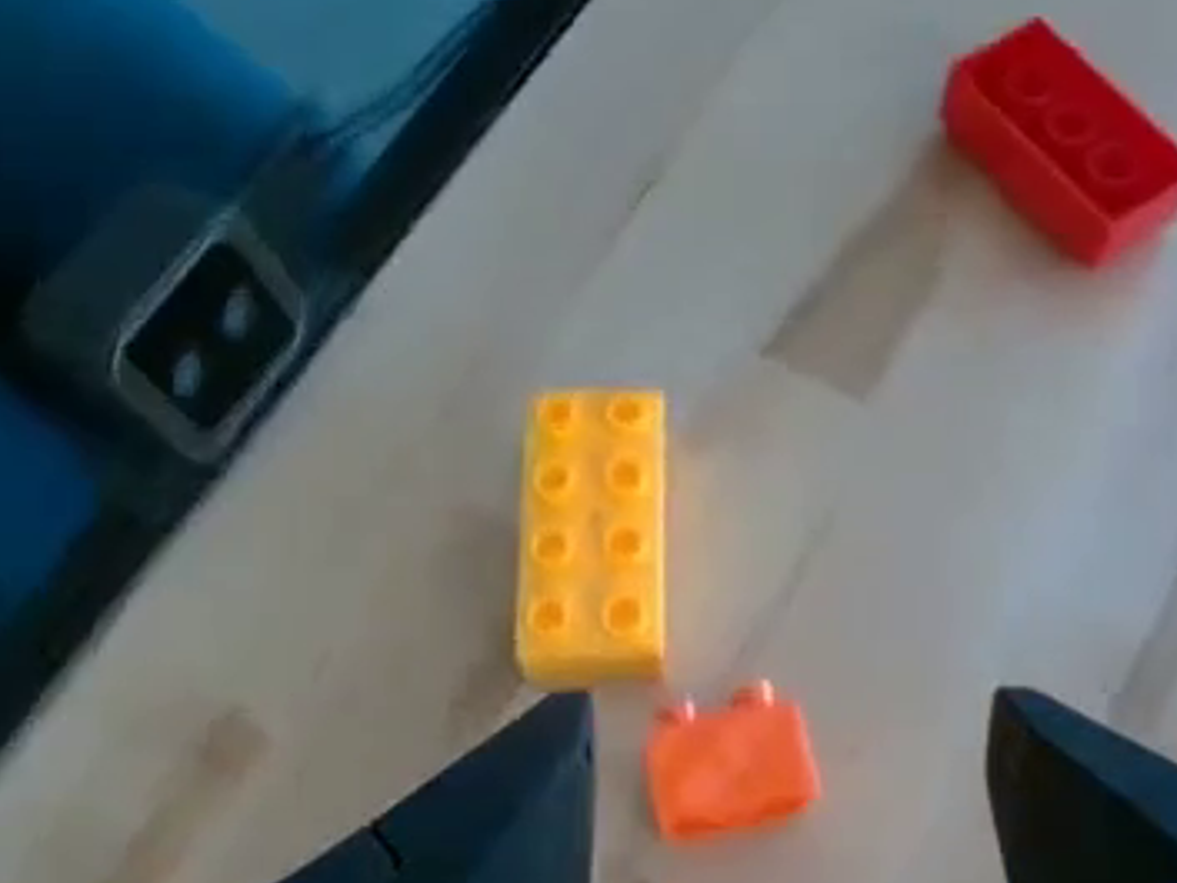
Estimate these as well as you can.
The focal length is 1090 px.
- If you ran np.fliplr on the photo, which side would the red block seen at [1085, 164] appear on, right or left?
- left
- If you listed the objects in the order a Hebrew reader scans a line, which comes first, the red block seen at [1085, 164] or the yellow block seen at [595, 434]?
- the red block
